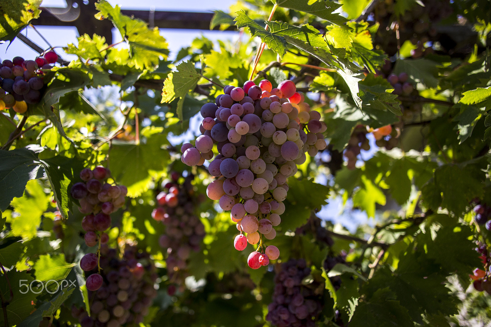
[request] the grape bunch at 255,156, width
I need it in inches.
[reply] 5.6 inches.
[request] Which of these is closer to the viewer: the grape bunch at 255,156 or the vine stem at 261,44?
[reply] The grape bunch.
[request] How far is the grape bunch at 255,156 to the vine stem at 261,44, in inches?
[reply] 5.6 inches.
